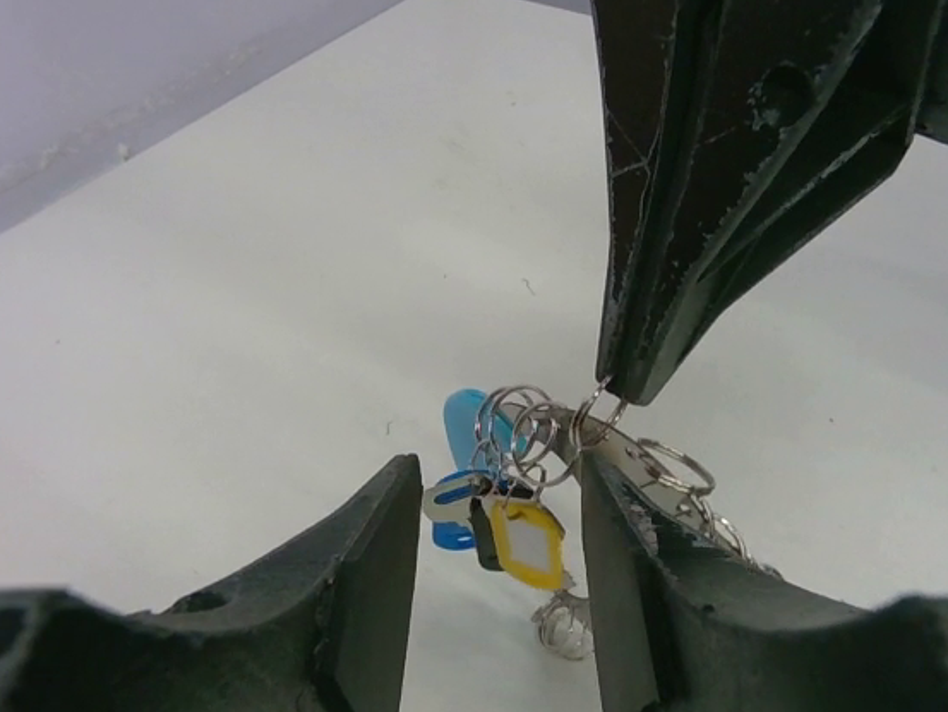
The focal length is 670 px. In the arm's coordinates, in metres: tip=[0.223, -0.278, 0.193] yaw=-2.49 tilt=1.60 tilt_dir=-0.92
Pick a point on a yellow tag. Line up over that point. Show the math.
Yellow tag: at (527, 532)
Spot straight below the gripper: (542, 701)
Error right in the picture ≈ 0.003 m
Error up in the picture ≈ 0.009 m
Picture right, in the arm's axes = (cos(yaw), sin(yaw)) = (cos(-2.49), sin(-2.49)) = (-0.795, -0.606)
Picture up, in the arm's axes = (-sin(yaw), cos(yaw)) = (0.606, -0.795)
Move = error right * picture right + error up * picture up = 0.003 * (-0.795, -0.606) + 0.009 * (0.606, -0.795) = (0.003, -0.009) m
New position = tip + move = (0.223, -0.278) + (0.003, -0.009) = (0.226, -0.287) m
Length of the move = sqrt(0.003^2 + (-0.009)^2) = 0.009 m
Already lined up (within 0.02 m)? 0.009 < 0.02, so yes
